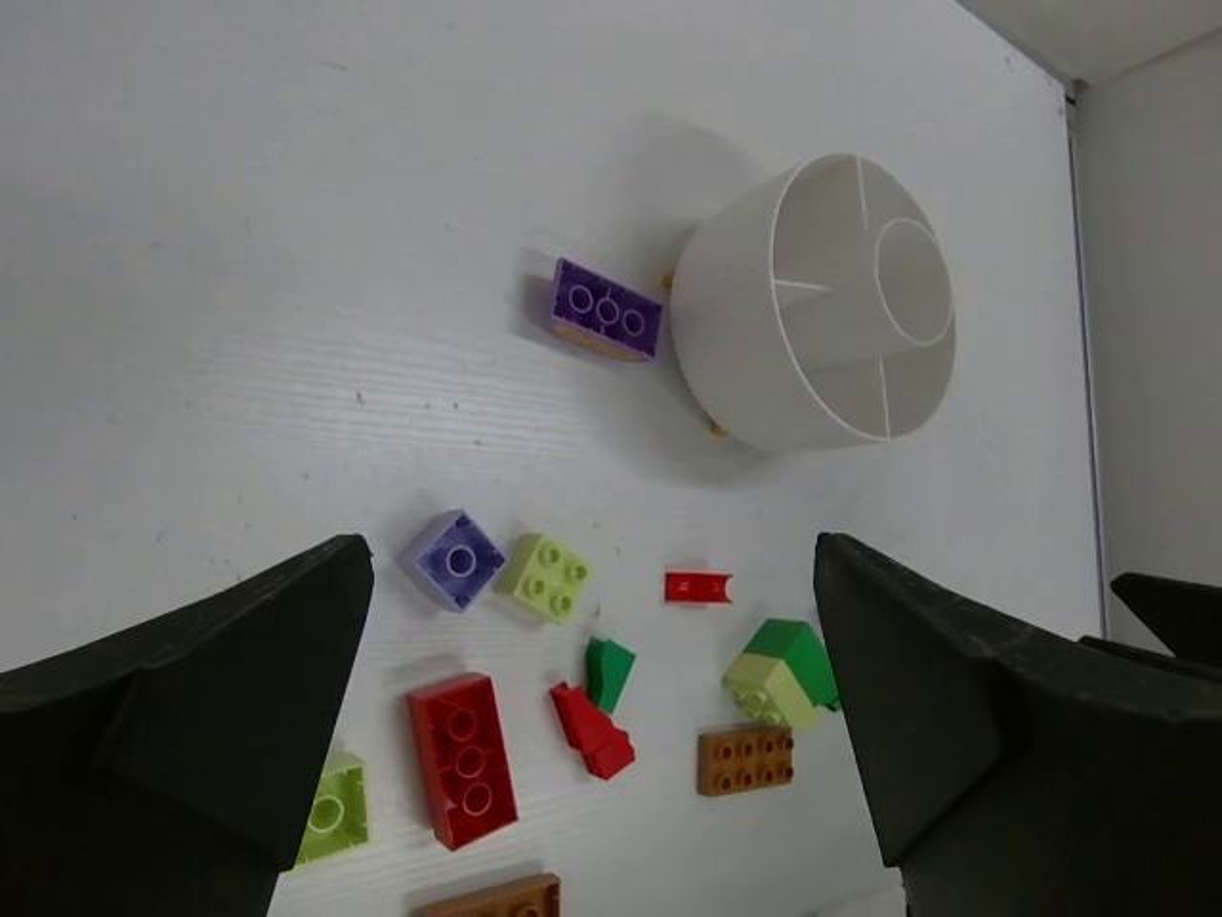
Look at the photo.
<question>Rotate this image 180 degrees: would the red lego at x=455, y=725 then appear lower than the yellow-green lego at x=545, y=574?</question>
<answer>no</answer>
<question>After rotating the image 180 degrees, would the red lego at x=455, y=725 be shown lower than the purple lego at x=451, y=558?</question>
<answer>no</answer>
